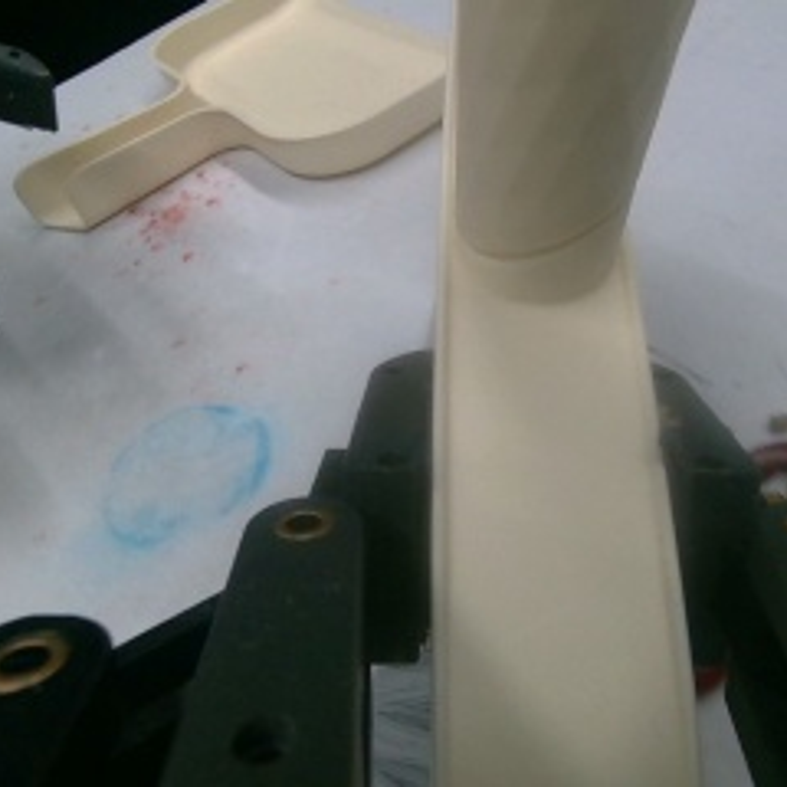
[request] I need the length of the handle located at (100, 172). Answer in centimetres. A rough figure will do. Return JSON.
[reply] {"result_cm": 9}
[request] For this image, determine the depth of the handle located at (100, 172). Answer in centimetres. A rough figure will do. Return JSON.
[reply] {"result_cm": 27}
